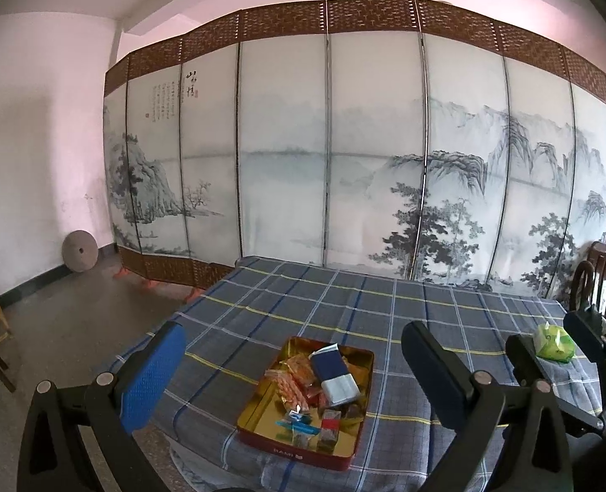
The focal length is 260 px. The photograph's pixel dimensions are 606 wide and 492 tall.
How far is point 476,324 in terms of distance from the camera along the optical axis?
575mm

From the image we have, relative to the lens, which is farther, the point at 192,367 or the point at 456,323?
the point at 456,323

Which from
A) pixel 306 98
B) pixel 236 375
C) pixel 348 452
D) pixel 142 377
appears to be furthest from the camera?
pixel 306 98

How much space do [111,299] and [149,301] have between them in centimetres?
40.6

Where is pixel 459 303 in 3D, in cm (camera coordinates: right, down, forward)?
(49.4, 17.8, 68.7)

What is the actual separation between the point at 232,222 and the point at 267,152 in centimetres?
47.3

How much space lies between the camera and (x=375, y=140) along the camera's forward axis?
1138 millimetres

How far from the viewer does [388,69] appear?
0.989 m

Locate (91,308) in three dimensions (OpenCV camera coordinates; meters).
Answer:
(-1.731, 0.512, 1.526)

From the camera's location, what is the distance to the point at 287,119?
1.226 metres

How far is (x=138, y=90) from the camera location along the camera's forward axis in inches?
52.87

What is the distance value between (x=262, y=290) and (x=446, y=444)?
0.638 meters

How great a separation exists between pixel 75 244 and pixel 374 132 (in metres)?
2.947

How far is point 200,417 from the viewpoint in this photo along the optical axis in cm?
33.5

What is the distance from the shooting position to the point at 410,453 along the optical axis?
0.888ft

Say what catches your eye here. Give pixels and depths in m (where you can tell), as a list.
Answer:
- red tin [295, 452]: 0.265 m
- green packet [555, 343]
- round stone disc [80, 252]: 2.003 m
- checked tablecloth [336, 299]: 0.724 m
- painted folding screen [336, 154]: 1.232 m

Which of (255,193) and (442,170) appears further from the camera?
(255,193)

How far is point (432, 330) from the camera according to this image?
0.573m
